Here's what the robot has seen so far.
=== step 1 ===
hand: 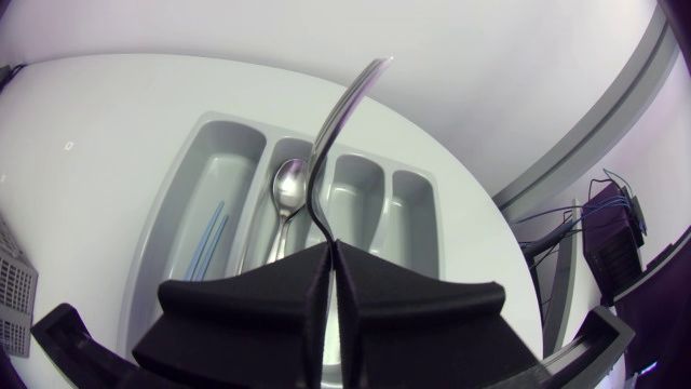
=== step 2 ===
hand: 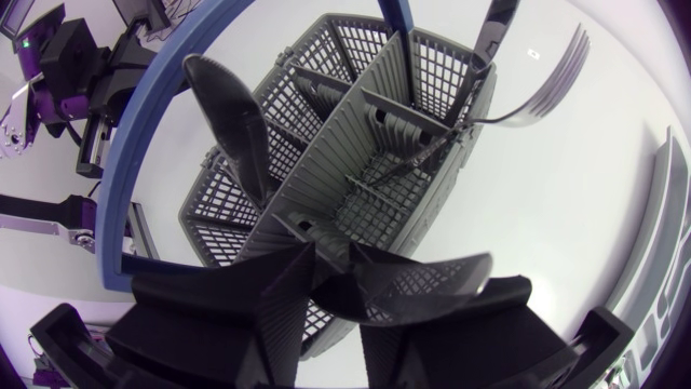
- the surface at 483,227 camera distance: 8.0 inches
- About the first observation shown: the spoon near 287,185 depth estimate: 10.2 inches
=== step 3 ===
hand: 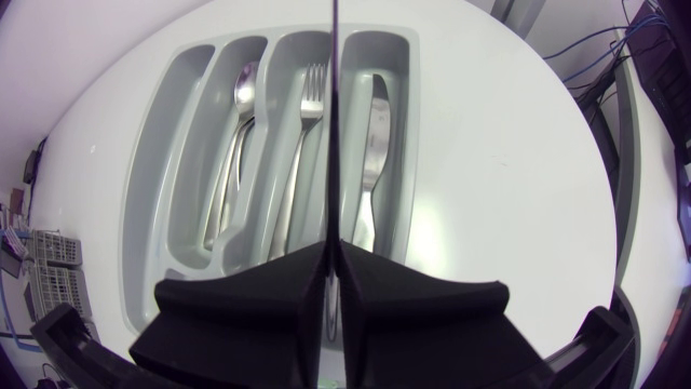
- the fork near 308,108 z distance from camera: 8.9 inches
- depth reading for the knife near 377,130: 8.5 inches
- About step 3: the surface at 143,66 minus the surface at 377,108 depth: 4.4 inches
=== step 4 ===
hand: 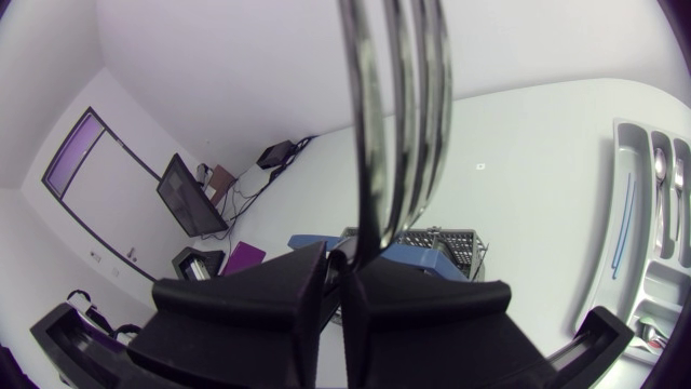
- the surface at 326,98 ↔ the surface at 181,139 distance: 81.3 inches
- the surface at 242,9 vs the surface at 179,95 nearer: the surface at 242,9
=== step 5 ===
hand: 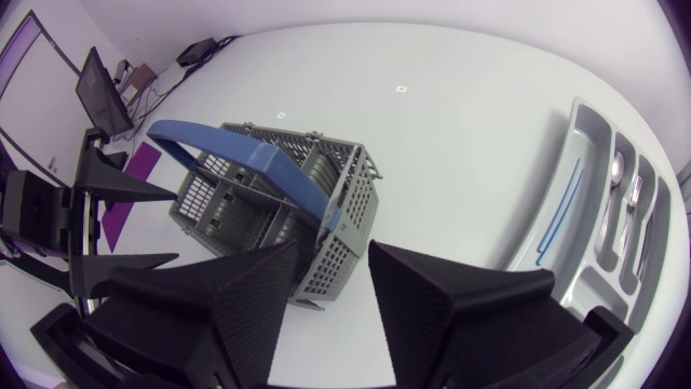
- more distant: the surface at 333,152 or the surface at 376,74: the surface at 376,74
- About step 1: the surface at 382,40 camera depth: 15.2 inches
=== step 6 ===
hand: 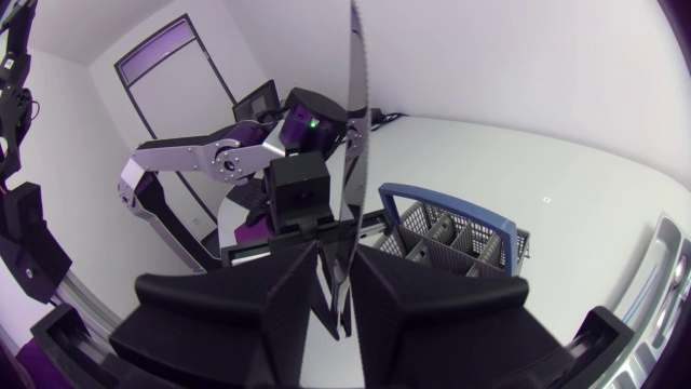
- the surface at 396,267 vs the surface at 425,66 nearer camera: the surface at 396,267
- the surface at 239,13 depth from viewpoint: 77.5 inches
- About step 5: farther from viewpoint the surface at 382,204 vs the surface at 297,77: the surface at 297,77
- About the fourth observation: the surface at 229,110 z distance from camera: 50.8 inches
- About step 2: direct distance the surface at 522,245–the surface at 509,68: 8.4 inches
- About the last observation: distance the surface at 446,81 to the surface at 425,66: 4.0 inches
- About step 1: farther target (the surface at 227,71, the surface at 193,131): the surface at 227,71
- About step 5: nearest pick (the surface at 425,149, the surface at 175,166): the surface at 425,149
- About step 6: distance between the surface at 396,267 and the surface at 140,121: 122.4 inches
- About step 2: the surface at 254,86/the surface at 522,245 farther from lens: the surface at 254,86
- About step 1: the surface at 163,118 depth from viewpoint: 11.2 inches
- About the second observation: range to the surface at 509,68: 9.0 inches
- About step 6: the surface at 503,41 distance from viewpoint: 19.2 inches
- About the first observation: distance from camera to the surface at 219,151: 10.8 inches
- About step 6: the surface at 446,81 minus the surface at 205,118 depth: -65.4 inches
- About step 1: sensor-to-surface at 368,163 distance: 10.7 inches
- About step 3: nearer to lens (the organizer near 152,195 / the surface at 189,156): the surface at 189,156
